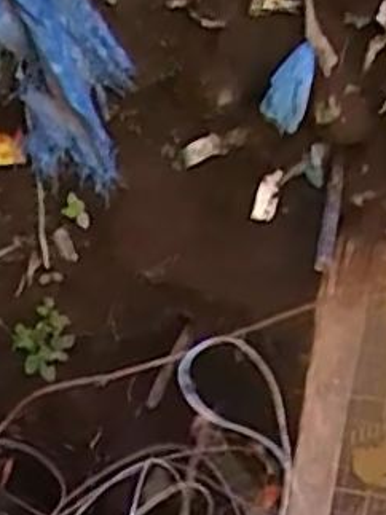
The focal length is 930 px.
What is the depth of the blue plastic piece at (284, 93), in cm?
78.9
